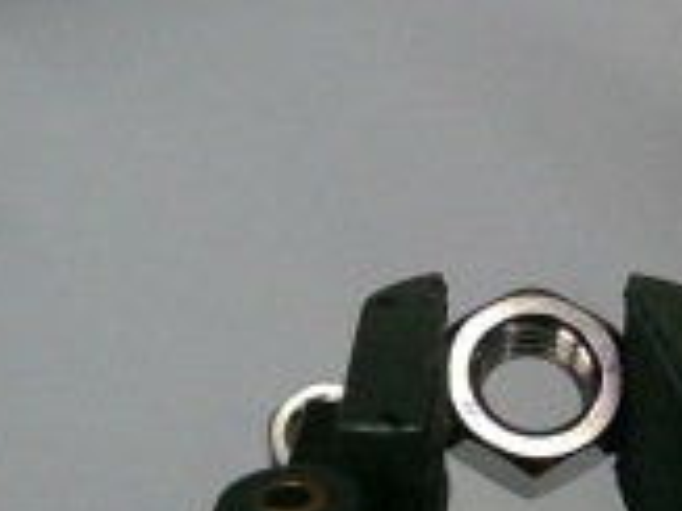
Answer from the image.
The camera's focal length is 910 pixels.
### How much extra depth does pixel (274, 6) have over pixel (261, 429), in mm? No need to be exact.
90 mm

### Depth of pixel (449, 115) from the viewer, in mm? No need to be exact.
233 mm

### closer one? pixel (361, 286) / pixel (650, 408)
pixel (650, 408)

### How far off is pixel (261, 429) from pixel (449, 115), in mm? No need to be exact.
96 mm

### How far does pixel (332, 119) lie from the point of view of this shot, in mm? No need to be exact.
240 mm

### Determine the distance from pixel (361, 286) to pixel (646, 366). (Unit: mm) No need to be exact.
119 mm

### Estimate the distance between the camera and pixel (646, 366). (Unit: mm) No need to be exact.
87 mm

